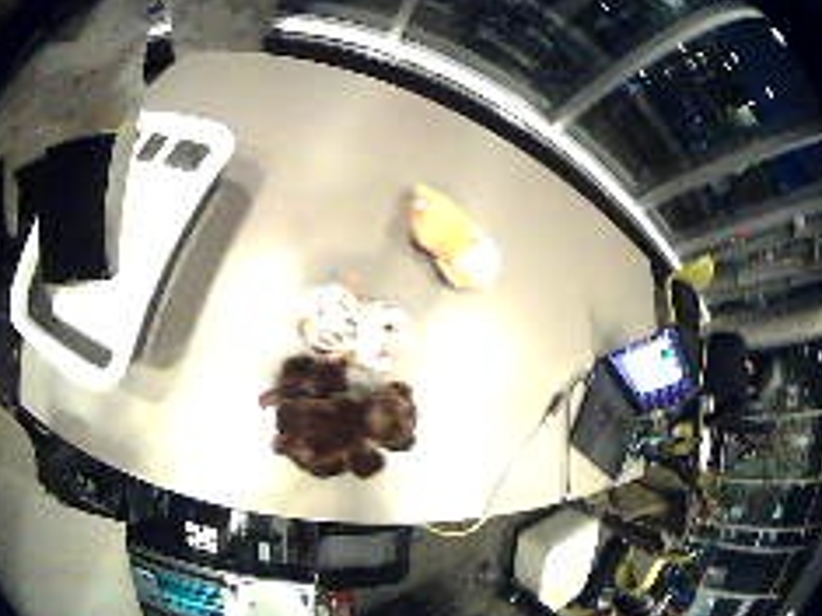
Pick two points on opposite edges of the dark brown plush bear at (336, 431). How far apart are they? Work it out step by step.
Physical span ≈ 15.9 cm
Edge pixels: (331, 472), (345, 364)
Span in pixels = √((345 − 331)² + (472 − 364)²) = 109 px
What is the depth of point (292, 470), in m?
0.354
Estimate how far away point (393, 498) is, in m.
0.404
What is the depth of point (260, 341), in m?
0.361
